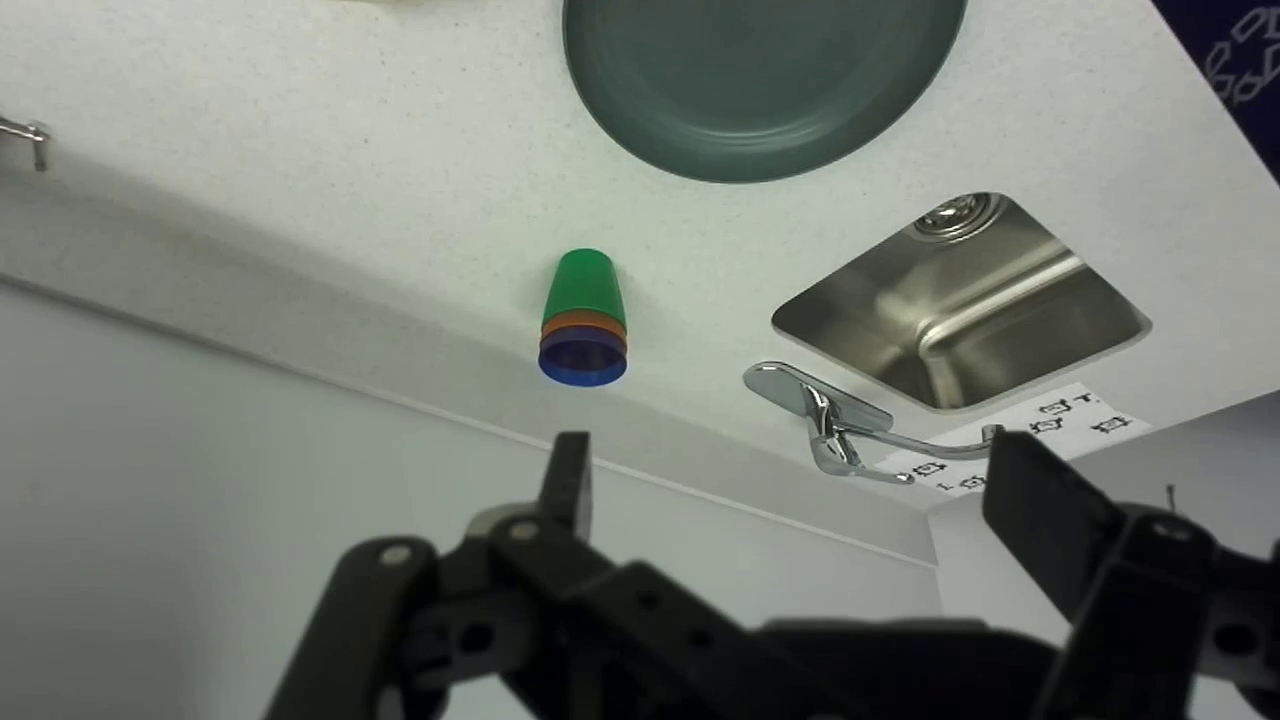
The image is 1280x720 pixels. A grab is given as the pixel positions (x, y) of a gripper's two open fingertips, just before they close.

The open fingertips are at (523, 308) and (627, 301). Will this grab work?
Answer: No

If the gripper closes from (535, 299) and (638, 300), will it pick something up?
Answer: No

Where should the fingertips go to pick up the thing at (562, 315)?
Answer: [[533, 335], [635, 341]]

